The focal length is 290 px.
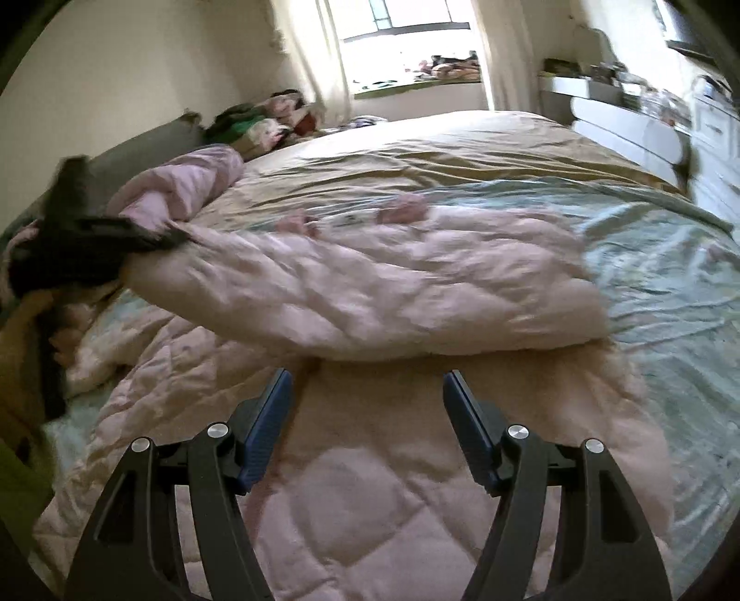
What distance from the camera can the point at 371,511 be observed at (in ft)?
0.411

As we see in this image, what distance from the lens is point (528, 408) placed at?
14.7 cm

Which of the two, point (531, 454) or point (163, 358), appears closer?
point (531, 454)

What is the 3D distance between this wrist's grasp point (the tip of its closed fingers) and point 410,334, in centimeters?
5.2

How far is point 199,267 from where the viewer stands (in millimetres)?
203

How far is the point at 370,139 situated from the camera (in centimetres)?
102.9

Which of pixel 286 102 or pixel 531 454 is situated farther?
pixel 286 102

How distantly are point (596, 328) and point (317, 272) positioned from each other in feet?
0.698

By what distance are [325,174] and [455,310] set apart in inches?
28.66

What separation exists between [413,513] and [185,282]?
0.226m

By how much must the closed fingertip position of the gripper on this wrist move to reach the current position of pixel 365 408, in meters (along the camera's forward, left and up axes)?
(0.054, 0.002, -0.034)

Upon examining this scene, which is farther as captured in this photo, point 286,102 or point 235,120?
point 286,102

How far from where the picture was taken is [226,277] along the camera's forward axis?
0.203 m

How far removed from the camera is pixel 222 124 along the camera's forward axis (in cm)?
153.1

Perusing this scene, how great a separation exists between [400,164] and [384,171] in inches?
1.83

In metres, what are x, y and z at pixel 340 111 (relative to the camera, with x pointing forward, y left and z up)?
(2.079, 0.238, 1.694)

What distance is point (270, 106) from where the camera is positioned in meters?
1.685

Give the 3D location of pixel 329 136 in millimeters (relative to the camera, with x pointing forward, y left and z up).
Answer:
(1473, 222, 997)

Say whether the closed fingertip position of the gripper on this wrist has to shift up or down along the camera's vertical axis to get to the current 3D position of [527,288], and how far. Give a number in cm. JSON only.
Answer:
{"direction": "up", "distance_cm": 4.7}

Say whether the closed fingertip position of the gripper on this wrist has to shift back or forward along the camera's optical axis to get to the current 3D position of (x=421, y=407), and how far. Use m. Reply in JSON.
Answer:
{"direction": "forward", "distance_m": 0.043}

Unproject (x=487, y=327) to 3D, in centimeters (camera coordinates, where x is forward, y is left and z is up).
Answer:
(16.1, -7.2, -1.4)

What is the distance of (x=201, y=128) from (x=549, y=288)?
7.759ft

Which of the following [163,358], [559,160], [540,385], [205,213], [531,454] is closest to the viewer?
[531,454]

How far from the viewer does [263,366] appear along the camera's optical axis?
24.0 cm

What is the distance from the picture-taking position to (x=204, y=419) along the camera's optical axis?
0.201m

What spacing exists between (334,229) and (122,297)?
2.224ft

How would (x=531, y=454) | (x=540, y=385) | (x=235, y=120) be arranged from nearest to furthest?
1. (x=531, y=454)
2. (x=540, y=385)
3. (x=235, y=120)
